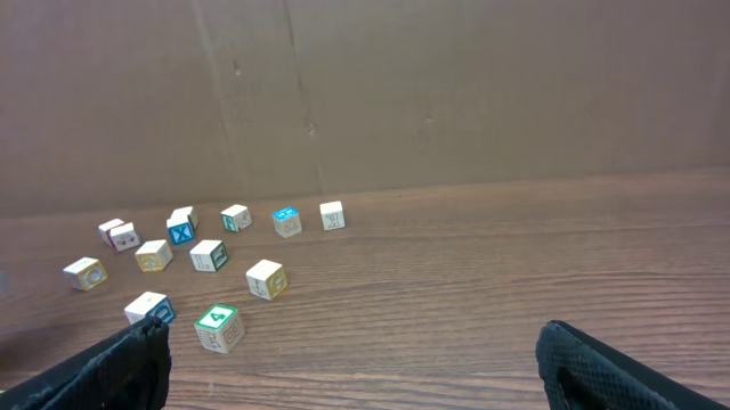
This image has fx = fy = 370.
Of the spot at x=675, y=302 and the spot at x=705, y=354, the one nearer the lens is the spot at x=705, y=354.
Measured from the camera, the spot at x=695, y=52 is 503 millimeters away.
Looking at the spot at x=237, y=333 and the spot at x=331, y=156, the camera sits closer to the spot at x=237, y=333.
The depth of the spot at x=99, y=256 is 548 millimeters.
